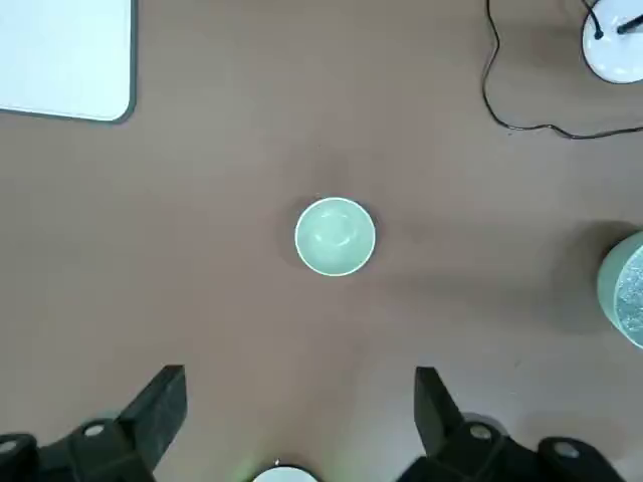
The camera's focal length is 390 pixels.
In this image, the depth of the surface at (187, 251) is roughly 0.64 m.
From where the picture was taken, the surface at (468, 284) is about 0.66 m away.
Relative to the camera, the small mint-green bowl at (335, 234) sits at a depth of 0.63 m.
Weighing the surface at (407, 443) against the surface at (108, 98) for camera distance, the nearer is the surface at (108, 98).
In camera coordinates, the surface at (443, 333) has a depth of 0.67 m.
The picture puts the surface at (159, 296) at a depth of 0.66 m.
